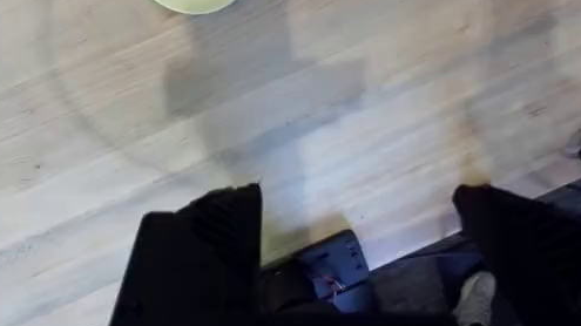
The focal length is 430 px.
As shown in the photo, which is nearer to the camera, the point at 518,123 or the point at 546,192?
the point at 518,123

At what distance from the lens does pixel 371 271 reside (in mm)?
538

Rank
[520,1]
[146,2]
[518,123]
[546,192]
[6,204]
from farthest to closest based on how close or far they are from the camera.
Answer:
[546,192], [518,123], [520,1], [6,204], [146,2]

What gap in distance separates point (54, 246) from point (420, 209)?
1.357 ft

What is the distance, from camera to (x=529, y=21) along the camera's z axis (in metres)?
0.46

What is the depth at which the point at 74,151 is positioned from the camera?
407 millimetres

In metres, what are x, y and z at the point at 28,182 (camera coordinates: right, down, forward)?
(-0.259, 0.019, 0.407)

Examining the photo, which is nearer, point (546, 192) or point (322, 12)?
point (322, 12)

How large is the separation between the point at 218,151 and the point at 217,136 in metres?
0.02

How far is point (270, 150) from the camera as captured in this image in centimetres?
45.1

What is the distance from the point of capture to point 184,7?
0.38m

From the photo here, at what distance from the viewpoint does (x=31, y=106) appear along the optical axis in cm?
38.3

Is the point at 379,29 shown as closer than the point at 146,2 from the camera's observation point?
No

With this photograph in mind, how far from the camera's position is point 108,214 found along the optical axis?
1.435 feet

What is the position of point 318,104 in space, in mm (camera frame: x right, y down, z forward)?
(29, -60, 444)

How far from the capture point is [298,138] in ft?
1.49

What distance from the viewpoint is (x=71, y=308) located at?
468 mm

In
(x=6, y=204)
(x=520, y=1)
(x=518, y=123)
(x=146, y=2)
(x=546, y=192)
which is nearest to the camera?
(x=146, y=2)

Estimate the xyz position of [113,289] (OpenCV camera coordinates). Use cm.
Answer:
(-20.0, 14.2, 47.0)

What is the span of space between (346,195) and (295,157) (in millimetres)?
79

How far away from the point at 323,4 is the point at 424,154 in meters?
0.20

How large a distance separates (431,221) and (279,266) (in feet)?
0.63

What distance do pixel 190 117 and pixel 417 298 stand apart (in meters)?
0.37
